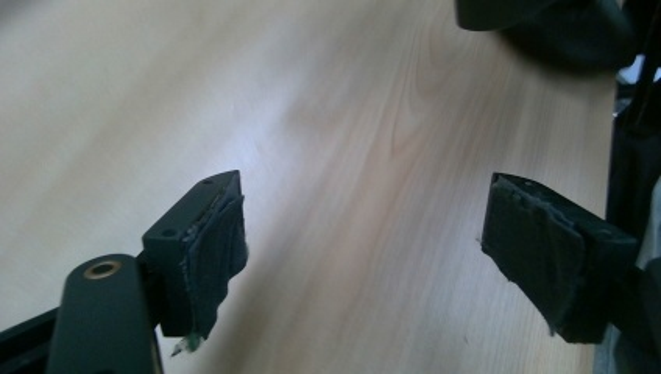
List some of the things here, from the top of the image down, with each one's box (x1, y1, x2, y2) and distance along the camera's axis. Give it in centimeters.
black object: [606, 2, 661, 240], 21.2 cm
black object: [482, 173, 661, 368], 8.2 cm

